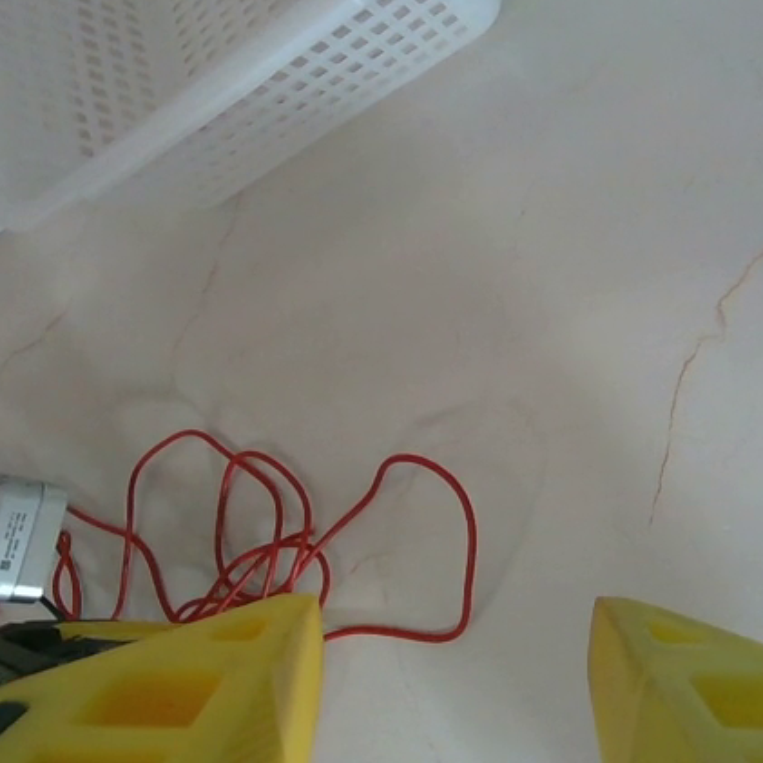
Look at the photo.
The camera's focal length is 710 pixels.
TCP delta to the basket at pixel (x=136, y=71):
178 mm left, 46 mm up, 359 mm forward
